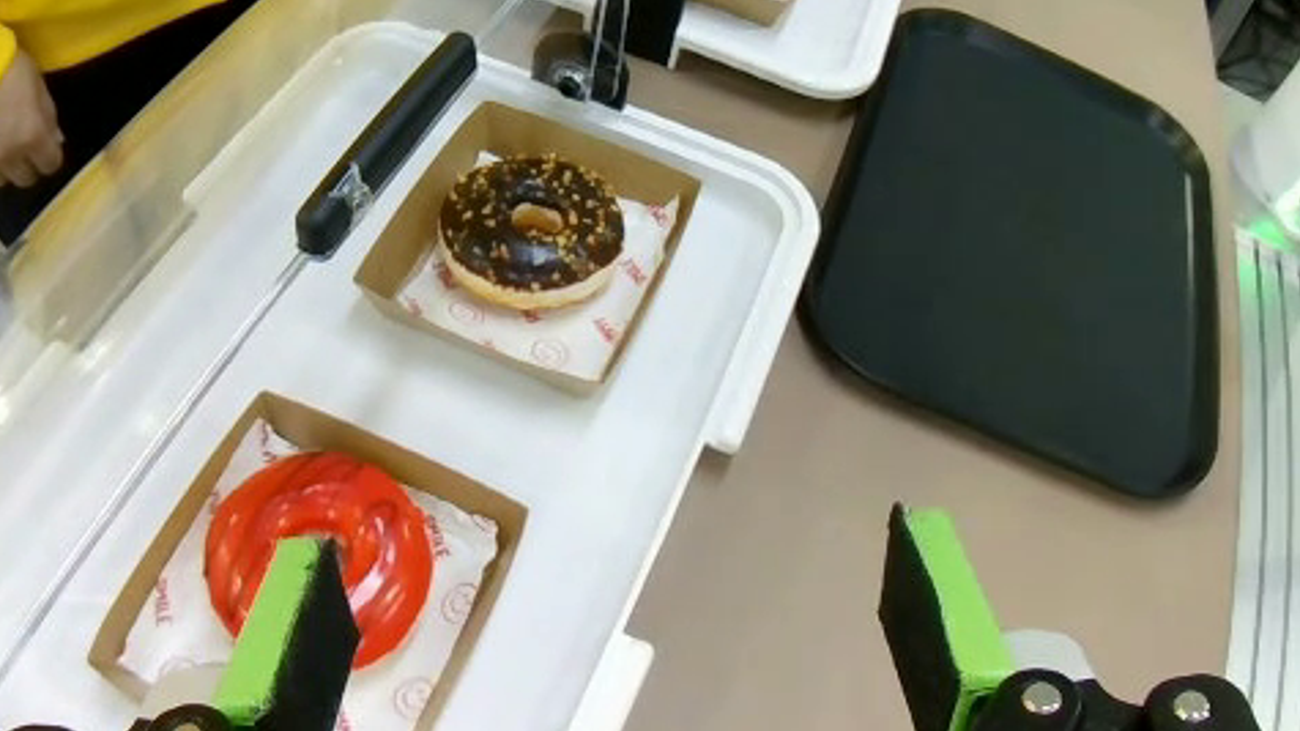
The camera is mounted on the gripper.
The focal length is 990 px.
Query: What would you say the width of the chocolate donut at (x=529, y=220) is (cm)? Reply in plain English.
Result: Something like 9.1 cm.
Query: which is deeper the small square brown cardboard holder at (x=316, y=431) or the black tray at (x=1011, y=272)
Reply in plain English.
Result: The black tray, it's more distant.
Query: camera to the chocolate donut at (x=529, y=220) distance pls
(in cm) Reply in plain English.
Result: 49.9 cm.
Query: Seen from the camera, which is farther off, the red donut at (x=329, y=494) or the white tray at (x=598, y=466)? Reply in plain English.
Result: The white tray is deeper.
